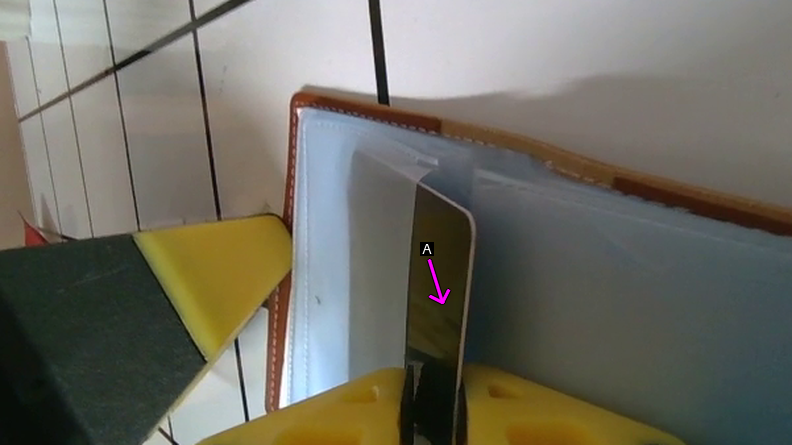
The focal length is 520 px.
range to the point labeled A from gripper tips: 1.7 cm
